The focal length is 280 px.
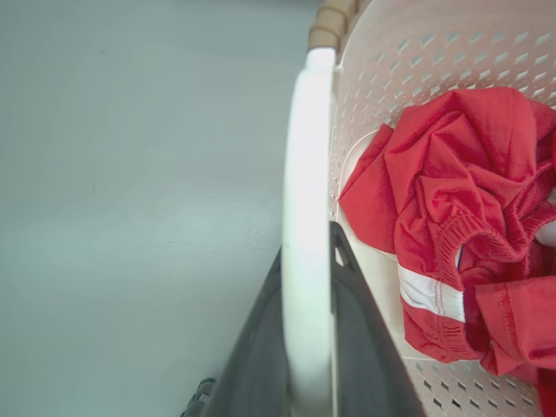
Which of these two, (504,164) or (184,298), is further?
(184,298)

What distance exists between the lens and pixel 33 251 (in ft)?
1.183

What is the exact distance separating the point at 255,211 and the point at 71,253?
0.226m

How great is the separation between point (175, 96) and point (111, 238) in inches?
7.49

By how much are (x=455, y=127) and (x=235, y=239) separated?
10.31 inches

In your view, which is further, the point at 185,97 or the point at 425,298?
the point at 185,97

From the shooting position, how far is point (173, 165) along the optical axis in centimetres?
36.2

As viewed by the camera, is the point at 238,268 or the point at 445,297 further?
the point at 238,268

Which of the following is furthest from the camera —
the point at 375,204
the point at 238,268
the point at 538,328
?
the point at 238,268

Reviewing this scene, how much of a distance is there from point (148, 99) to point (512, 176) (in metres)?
0.388

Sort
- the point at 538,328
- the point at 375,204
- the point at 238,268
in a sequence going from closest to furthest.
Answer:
the point at 538,328 < the point at 375,204 < the point at 238,268

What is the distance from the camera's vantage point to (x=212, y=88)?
1.194ft

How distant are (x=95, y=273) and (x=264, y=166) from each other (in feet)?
0.787

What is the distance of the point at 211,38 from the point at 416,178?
0.326 metres

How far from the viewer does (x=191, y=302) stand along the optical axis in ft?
1.148

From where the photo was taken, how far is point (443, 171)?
0.528ft

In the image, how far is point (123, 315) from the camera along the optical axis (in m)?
0.352

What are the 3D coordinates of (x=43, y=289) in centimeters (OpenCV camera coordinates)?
(-28.1, 9.7, 35.7)

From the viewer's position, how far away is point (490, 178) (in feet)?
0.496

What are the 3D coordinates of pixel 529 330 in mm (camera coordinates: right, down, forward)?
(128, 62, 124)

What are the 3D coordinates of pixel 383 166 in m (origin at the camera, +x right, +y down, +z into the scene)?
(0.069, -0.028, 0.179)

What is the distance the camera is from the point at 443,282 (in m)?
0.149

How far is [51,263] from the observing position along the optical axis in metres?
0.359
